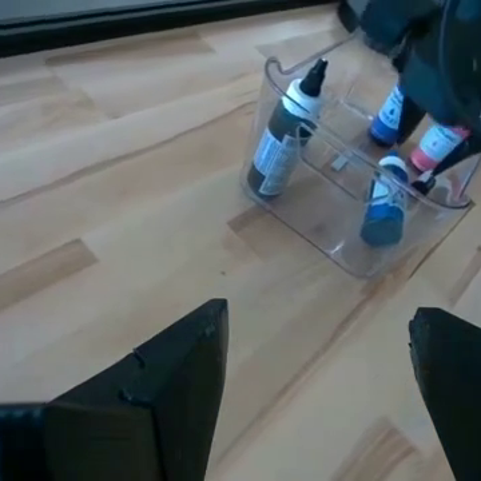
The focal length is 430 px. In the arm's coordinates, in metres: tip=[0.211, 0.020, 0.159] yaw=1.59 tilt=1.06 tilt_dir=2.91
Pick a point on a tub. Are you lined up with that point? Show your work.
Tub: pixel (350, 247)
Spot straight below the gripper: (178, 459)
Offset right in the picture: about 0.118 m
Offset up in the picture: about 0.171 m
Picture right, in the arm's axes = (cos(yaw), sin(yaw)) = (cos(1.59), sin(1.59)) = (-0.019, 1.000)
Picture up, in the arm's axes = (-sin(yaw), cos(yaw)) = (-1.000, -0.019)
Move = offset right * picture right + offset up * picture up = 0.118 * (-0.019, 1.000) + 0.171 * (-1.000, -0.019) = (-0.173, 0.115) m
New position = tip + move = (0.211, 0.020) + (-0.173, 0.115) = (0.038, 0.135) m
Length of the move = sqrt((-0.173)^2 + 0.115^2) = 0.208 m
Lined up (within 0.02 m)? 0.208 >= 0.02, so no
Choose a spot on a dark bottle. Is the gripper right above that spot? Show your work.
Dark bottle: pixel (283, 134)
Spot straight below the gripper: (178, 459)
Offset right in the picture: about 0.031 m
Offset up in the picture: about 0.206 m
Picture right, in the arm's axes = (cos(yaw), sin(yaw)) = (cos(1.59), sin(1.59)) = (-0.019, 1.000)
Picture up, in the arm's axes = (-sin(yaw), cos(yaw)) = (-1.000, -0.019)
Move = offset right * picture right + offset up * picture up = 0.031 * (-0.019, 1.000) + 0.206 * (-1.000, -0.019) = (-0.207, 0.027) m
New position = tip + move = (0.211, 0.020) + (-0.207, 0.027) = (0.004, 0.047) m
Length of the move = sqrt((-0.207)^2 + 0.027^2) = 0.209 m
Lined up (within 0.02 m)? 0.209 >= 0.02, so no
